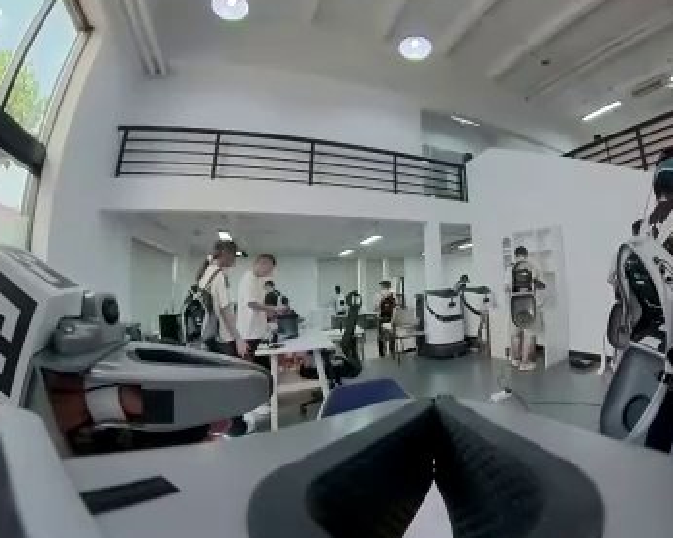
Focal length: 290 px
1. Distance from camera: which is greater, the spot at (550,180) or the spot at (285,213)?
spot at (285,213)
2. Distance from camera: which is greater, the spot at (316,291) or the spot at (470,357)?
spot at (316,291)
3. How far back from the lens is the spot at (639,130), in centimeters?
274
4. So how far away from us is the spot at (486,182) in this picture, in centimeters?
450
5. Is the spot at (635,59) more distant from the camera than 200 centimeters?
yes
